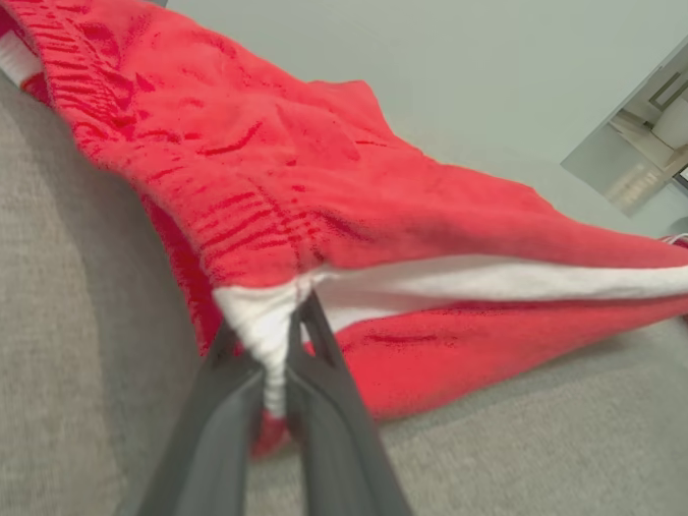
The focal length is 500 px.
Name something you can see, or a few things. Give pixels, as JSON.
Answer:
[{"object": "garment", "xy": [260, 181]}]

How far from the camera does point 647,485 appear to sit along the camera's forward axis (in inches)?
8.42

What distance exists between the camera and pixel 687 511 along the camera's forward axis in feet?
0.725

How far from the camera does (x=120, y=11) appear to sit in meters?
0.172

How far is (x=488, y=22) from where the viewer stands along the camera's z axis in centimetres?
79.1

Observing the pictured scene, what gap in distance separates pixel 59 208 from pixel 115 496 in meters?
0.087

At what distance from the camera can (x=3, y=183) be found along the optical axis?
0.436 ft

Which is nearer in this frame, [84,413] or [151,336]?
[84,413]

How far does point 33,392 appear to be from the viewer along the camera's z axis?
100 mm

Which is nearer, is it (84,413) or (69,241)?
(84,413)

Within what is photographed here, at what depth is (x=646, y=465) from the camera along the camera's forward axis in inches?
8.85

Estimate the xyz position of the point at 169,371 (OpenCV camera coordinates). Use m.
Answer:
(-0.045, 0.029, 0.122)

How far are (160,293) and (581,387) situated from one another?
0.628 feet

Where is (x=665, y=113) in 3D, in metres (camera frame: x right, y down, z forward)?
(2.629, -1.196, 4.526)

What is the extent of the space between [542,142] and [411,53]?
1.525ft

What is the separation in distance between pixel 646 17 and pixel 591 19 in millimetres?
136

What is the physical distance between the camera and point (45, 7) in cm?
15.4

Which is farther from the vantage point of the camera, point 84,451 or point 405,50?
point 405,50
